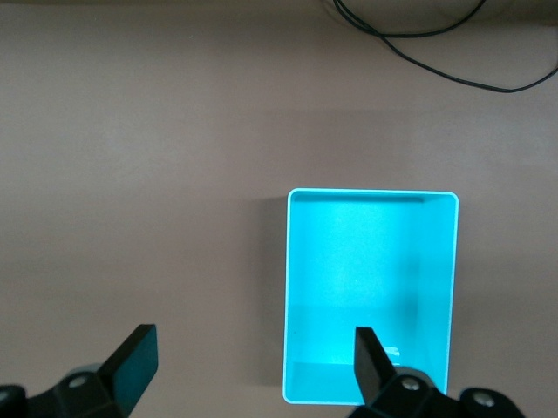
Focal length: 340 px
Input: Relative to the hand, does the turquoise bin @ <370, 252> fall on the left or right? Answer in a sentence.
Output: The side of the gripper that the turquoise bin @ <370, 252> is on is the right.
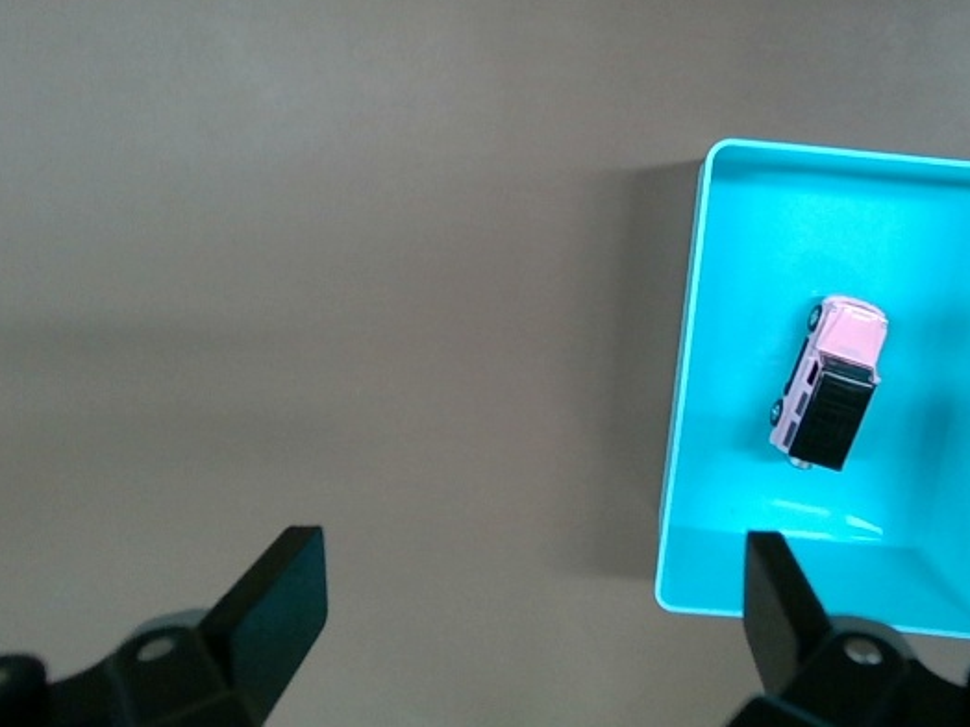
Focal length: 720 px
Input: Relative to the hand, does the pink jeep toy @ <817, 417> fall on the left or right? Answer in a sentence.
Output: The side of the gripper that the pink jeep toy @ <817, 417> is on is the right.
